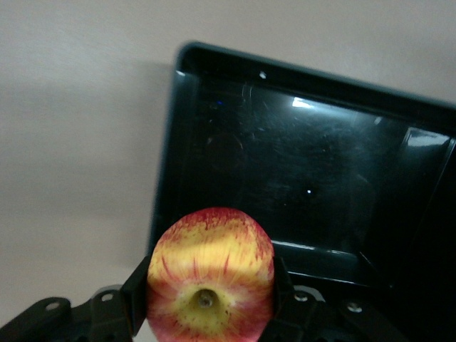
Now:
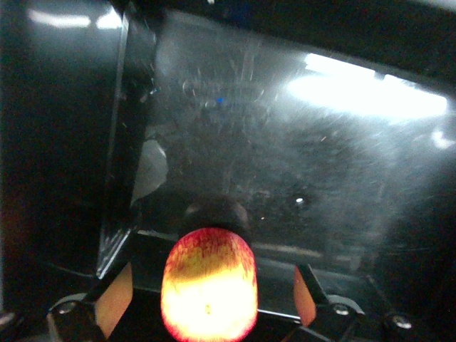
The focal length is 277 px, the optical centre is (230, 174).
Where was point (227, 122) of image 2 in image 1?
[262, 141]
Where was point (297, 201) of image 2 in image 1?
[308, 192]
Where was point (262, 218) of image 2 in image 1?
[284, 204]
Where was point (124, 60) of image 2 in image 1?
[197, 104]
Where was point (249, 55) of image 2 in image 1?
[276, 100]
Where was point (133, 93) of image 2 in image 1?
[202, 124]
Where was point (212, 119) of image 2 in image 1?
[252, 139]
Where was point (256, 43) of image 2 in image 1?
[281, 92]
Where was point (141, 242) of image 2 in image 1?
hidden
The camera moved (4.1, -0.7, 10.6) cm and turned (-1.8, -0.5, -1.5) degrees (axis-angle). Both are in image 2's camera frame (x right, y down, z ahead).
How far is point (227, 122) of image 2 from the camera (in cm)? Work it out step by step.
Match in image 1: (262, 141)
Lens distortion: small
Corrected for the turn = (262, 141) rotated by (1.8, 0.5, 1.5) degrees = (266, 133)
Shift in x = 266 − 227 = 39 px
Pixels from centre = 266 − 230 = 36 px
Depth = (focal length × move right − pixels from centre × move ahead) ÷ shift = (277 × 4.1 − 36 × 10.6) ÷ 39 = (1135.7 − 381.6) ÷ 39 = 754.1 ÷ 39 = 19.3 cm
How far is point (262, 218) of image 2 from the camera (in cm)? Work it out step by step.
Match in image 1: (284, 204)
Lens distortion: small
Corrected for the turn = (284, 204) rotated by (1.8, 0.5, 1.5) degrees = (286, 197)
Shift in x = 286 − 262 = 24 px
Pixels from centre = 286 − 230 = 56 px
Depth = (focal length × move right − pixels from centre × move ahead) ÷ shift = (277 × 4.1 − 56 × 10.6) ÷ 24 = (1135.7 − 593.6) ÷ 24 = 542.1 ÷ 24 = 22.6 cm
